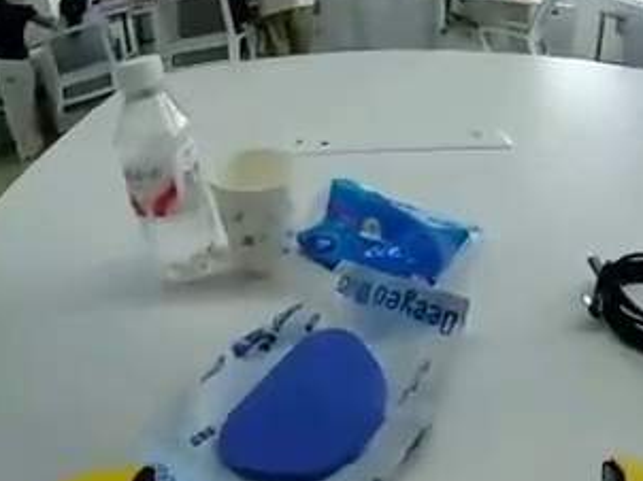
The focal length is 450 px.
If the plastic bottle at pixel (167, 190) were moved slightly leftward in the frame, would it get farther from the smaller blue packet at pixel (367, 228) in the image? yes
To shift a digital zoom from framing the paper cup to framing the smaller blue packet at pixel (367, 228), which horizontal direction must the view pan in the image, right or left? right
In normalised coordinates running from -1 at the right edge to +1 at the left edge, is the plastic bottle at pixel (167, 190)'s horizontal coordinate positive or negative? positive
